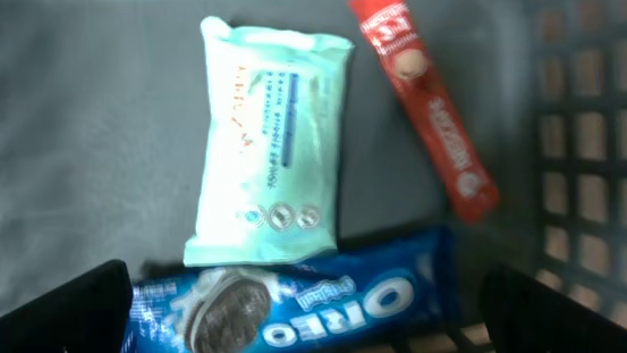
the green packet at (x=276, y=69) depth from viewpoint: 18.9 centimetres
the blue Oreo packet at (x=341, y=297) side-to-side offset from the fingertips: right by 2.2 centimetres
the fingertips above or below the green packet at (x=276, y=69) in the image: below
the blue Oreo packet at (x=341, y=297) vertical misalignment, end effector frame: down by 8.7 centimetres
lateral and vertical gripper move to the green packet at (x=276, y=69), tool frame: left by 1.3 centimetres and up by 2.7 centimetres
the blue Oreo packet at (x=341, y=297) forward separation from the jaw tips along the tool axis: 7.4 centimetres
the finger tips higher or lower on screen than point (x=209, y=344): higher
